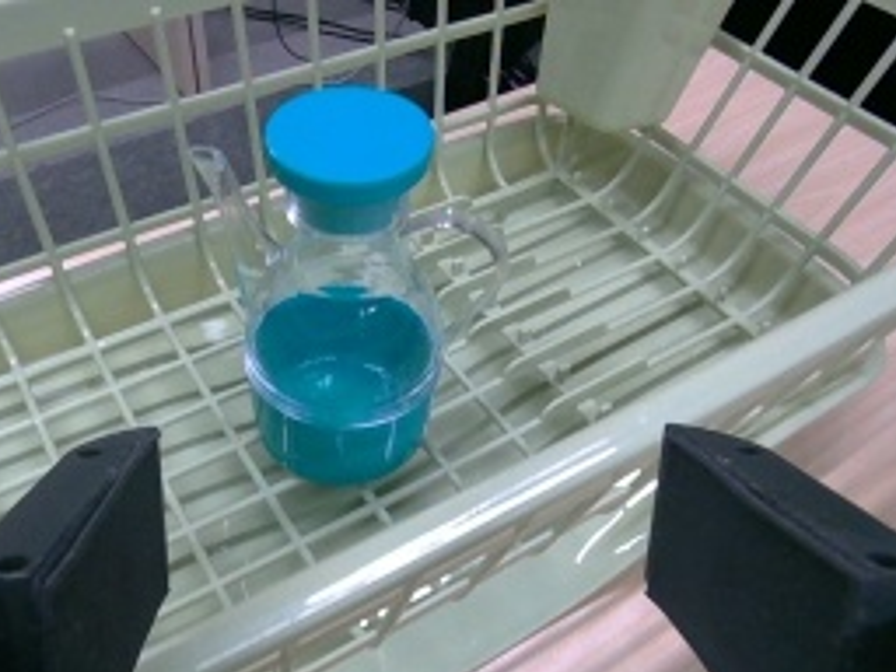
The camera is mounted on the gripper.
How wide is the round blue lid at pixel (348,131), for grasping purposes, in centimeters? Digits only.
3.8
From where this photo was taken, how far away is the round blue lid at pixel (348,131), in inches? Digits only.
7.5
